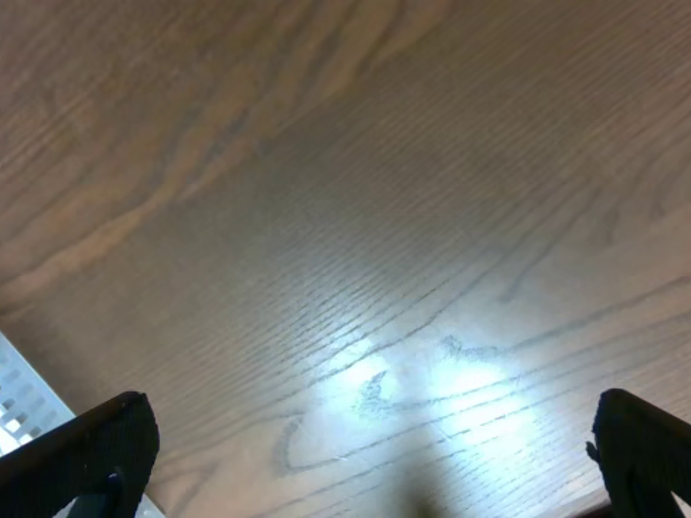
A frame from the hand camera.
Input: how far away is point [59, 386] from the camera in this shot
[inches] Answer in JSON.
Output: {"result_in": 14.6}
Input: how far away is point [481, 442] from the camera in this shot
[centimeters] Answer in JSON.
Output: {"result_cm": 35.2}
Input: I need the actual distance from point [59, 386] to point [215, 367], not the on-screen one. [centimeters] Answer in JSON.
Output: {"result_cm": 12.8}
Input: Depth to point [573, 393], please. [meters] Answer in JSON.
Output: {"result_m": 0.333}
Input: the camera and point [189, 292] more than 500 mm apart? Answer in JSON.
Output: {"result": false}
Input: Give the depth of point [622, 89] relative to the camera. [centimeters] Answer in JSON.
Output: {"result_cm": 27.1}
